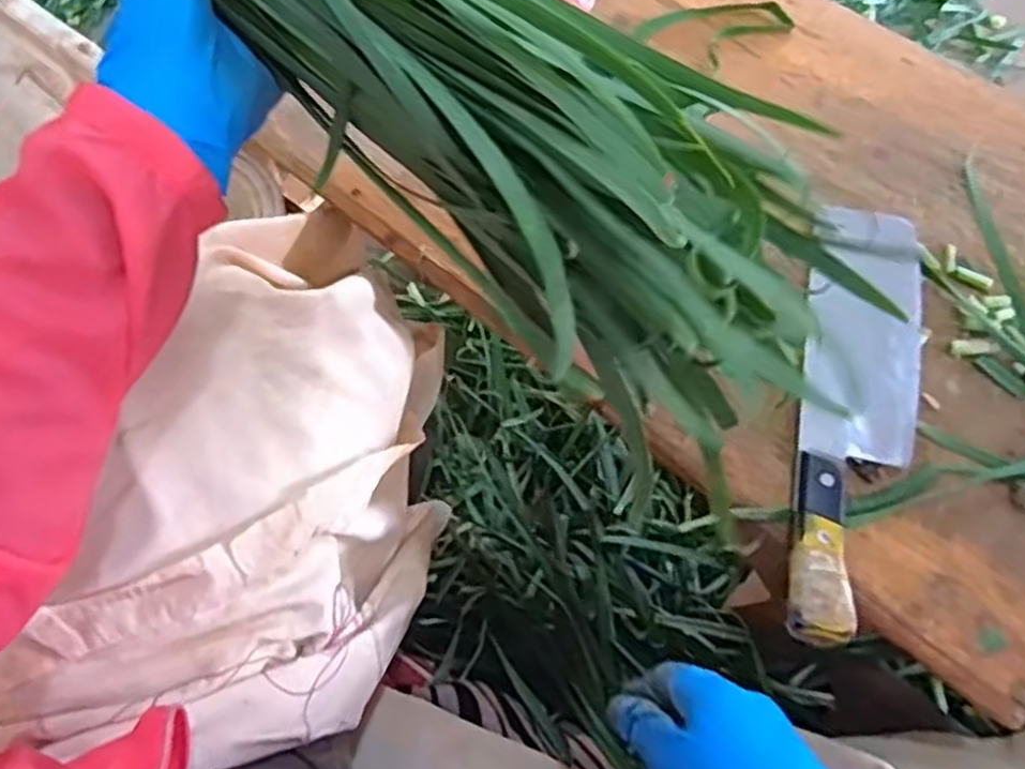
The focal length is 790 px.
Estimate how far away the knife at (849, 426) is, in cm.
47.4
